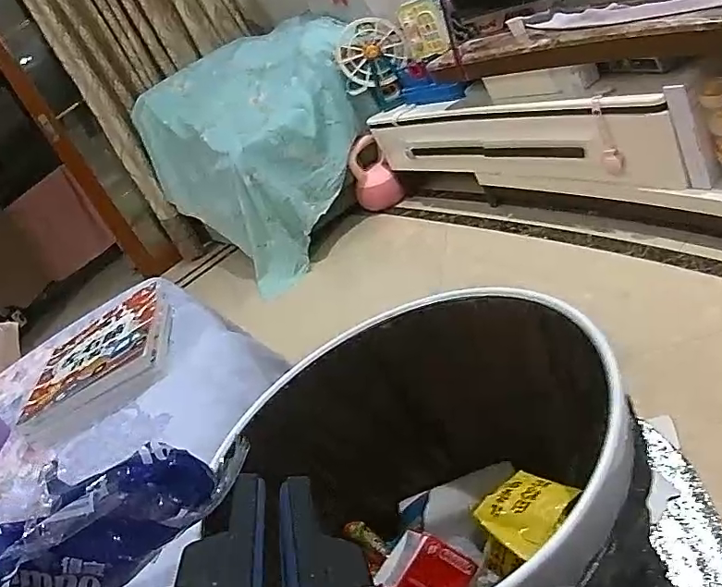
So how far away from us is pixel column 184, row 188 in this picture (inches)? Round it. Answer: Somewhere near 89 in.
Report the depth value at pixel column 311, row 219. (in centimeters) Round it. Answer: 186 cm from the camera.
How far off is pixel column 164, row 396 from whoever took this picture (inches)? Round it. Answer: Somewhere near 17 in.
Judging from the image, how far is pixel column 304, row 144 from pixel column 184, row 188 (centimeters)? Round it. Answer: Roughly 68 cm in a straight line.
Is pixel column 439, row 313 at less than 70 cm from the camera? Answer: yes
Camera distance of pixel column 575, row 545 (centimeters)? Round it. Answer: Estimated at 15 cm.
